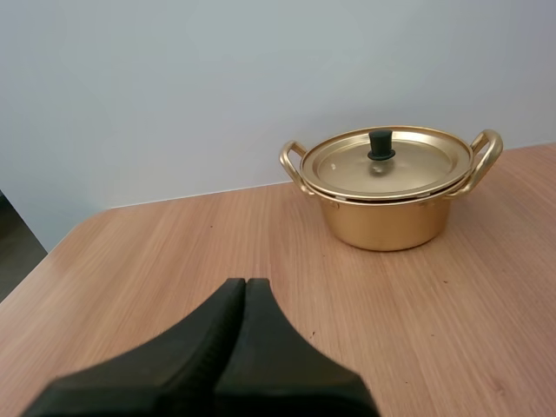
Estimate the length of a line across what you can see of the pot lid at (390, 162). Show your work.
Physical span ≈ 16.0 cm
Edge pixels: (301, 166), (471, 159)
Apparent span = √((471 − 301)² + (166 − 159)²) = 170 px
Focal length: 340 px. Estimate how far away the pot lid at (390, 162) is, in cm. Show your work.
Distance from the camera = focal length × physical span ÷ apparent span = 340 × 16.0 ÷ 170 = 32.0 cm
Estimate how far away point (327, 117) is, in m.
0.45
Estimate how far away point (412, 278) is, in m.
0.29
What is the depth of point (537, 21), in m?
0.39
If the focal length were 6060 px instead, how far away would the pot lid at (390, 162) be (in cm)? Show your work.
Distance from the camera = focal length × physical span ÷ apparent span = 6060 × 16.0 ÷ 170 = 570.4 cm
